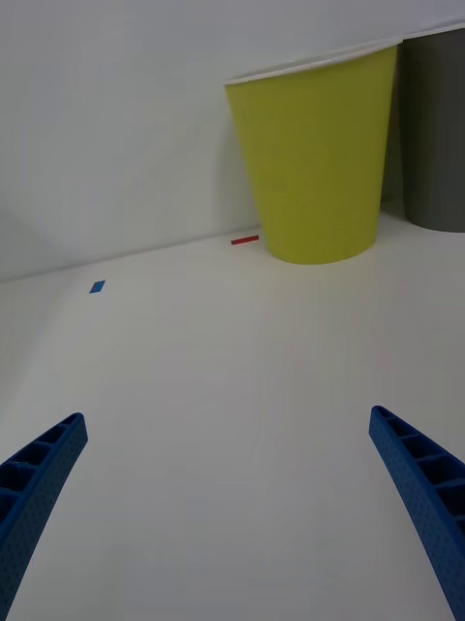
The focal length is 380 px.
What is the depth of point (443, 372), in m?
0.309
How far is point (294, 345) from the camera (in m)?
0.381
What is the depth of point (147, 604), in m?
0.209
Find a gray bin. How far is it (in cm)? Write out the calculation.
Location: (435, 125)
Edges: (431, 36), (431, 228)
Apparent size = 228 - 36 = 192 px
Actual size ≈ 22.2 cm
Distance = focal length × actual size / apparent size = 380 × 22.2 / 192 = 43.9 cm
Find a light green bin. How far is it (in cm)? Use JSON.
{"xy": [314, 160], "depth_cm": 42.3}
